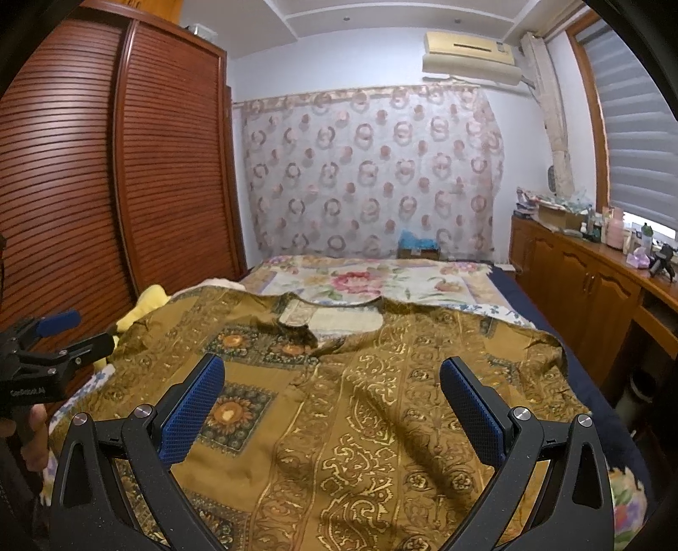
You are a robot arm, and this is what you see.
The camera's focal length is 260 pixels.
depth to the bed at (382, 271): 1420 mm
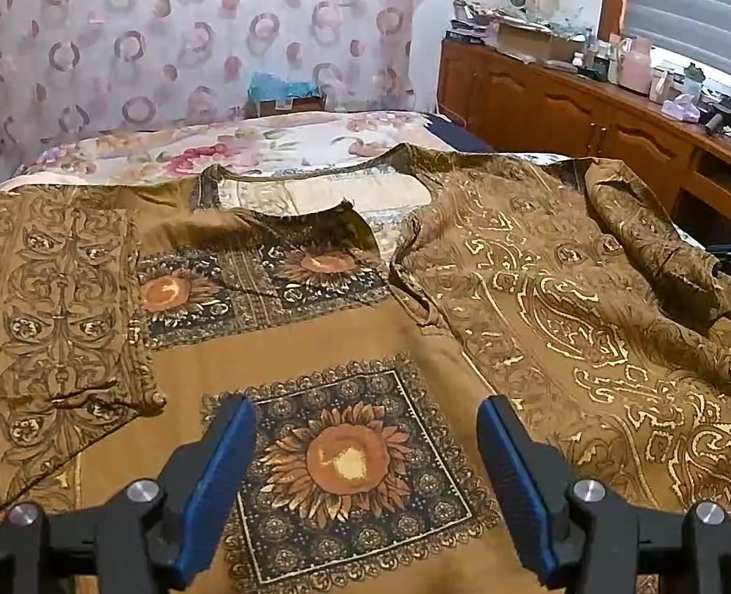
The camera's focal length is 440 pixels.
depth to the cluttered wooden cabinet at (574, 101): 1440 mm
